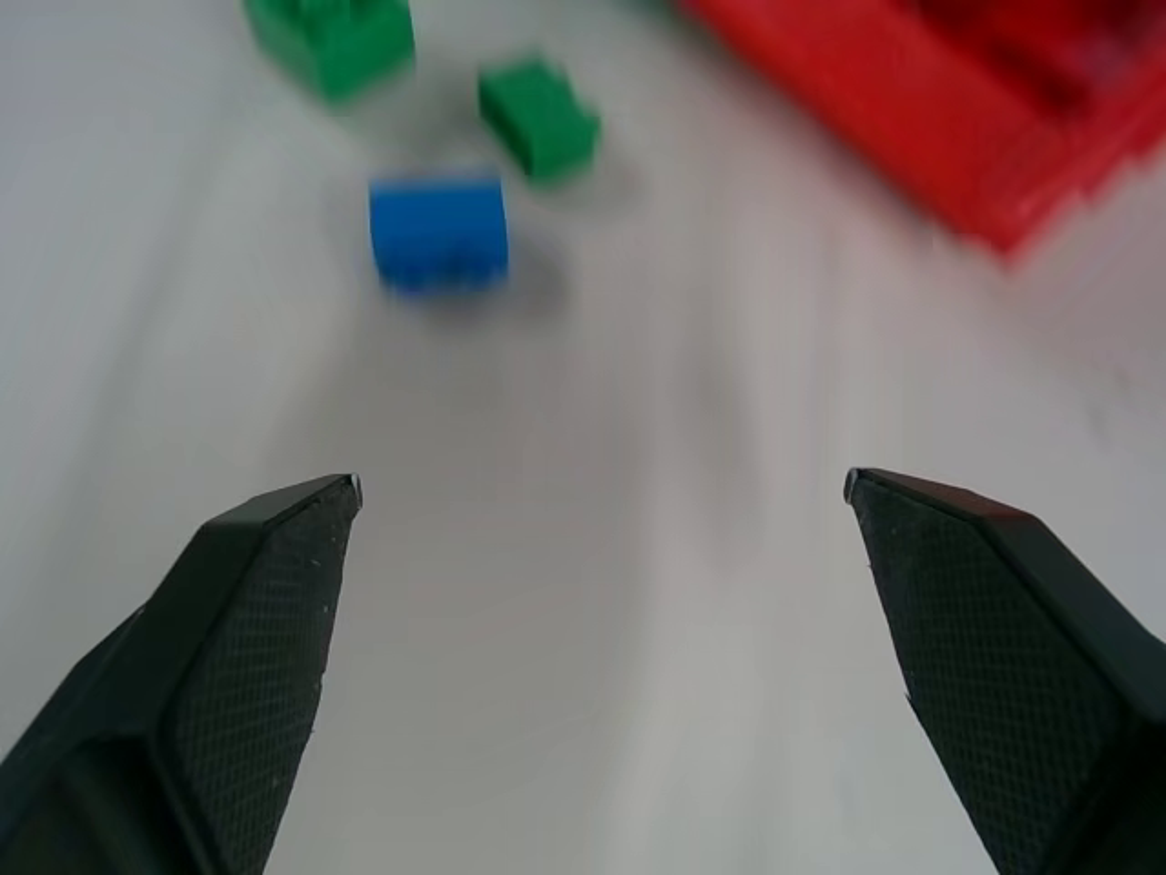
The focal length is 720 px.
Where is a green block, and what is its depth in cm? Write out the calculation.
Position in the image: (529, 101)
Endpoints: (503, 68), (579, 168)
Size in pixels = sqrt((579 - 503)**2 + (168 - 68)**2) = 126 px
Real size ~ 3.2 cm
Distance from the camera = focal length * real size / size in pixels = 720 * 3.2 / 126 = 18.3 cm
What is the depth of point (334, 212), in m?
0.192
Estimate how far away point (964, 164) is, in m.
0.165
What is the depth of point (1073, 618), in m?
0.063
